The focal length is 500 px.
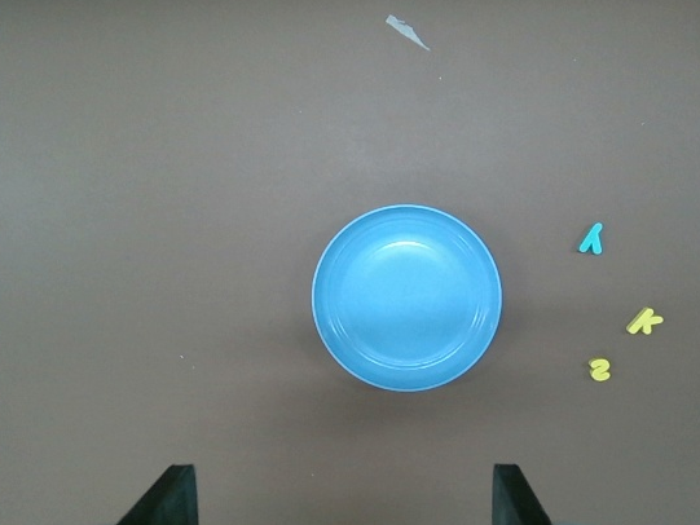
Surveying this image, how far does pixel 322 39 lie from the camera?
1.744 feet

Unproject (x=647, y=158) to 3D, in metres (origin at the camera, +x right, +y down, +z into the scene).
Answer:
(0.309, -0.108, 0.506)

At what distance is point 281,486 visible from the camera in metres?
0.578

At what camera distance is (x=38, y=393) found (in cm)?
59.9

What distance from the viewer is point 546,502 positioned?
0.547 m

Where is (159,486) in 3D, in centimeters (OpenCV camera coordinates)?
(-5.1, 6.0, 13.4)

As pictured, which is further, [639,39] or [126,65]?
[126,65]

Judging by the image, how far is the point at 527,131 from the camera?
51.7 cm

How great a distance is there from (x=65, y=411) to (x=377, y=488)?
0.377 m

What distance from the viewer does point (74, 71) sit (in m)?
0.562

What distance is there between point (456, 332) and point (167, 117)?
0.388 meters

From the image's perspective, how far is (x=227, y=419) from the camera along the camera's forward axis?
1.896 ft

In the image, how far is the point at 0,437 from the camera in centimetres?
60.9

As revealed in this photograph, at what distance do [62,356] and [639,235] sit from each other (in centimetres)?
65.8

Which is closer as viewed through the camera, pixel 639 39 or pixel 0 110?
pixel 639 39

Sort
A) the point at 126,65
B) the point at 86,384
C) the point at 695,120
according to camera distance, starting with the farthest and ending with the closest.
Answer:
the point at 86,384 → the point at 126,65 → the point at 695,120

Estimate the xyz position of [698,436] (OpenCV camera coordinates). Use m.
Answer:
(0.386, 0.193, 0.523)

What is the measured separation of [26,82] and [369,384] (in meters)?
0.498

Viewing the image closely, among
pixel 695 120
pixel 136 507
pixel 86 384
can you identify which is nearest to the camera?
pixel 136 507

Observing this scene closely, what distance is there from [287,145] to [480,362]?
1.033ft

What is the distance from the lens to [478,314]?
0.525m

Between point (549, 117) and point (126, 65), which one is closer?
point (549, 117)

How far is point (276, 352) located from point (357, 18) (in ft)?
1.200
